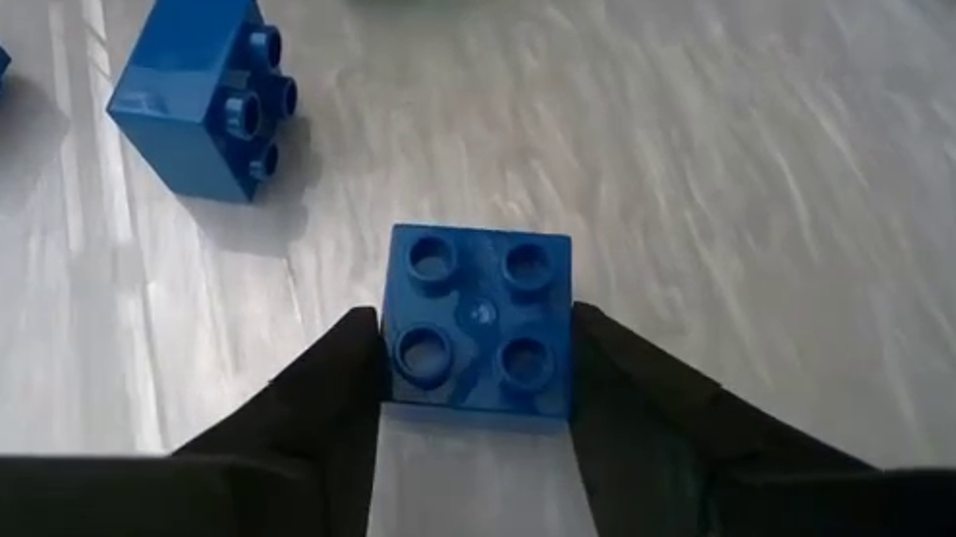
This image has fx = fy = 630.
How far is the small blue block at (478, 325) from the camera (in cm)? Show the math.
Physical size ≈ 2.9 cm
Endpoints: (473, 407), (485, 230)
Apparent size = √((485 - 473)² + (407 - 230)²) = 177 px
Distance = focal length · physical size / apparent size = 630 · 2.9 / 177 = 10.3 cm
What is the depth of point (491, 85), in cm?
14.8
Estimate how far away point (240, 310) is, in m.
0.13
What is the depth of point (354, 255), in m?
0.13
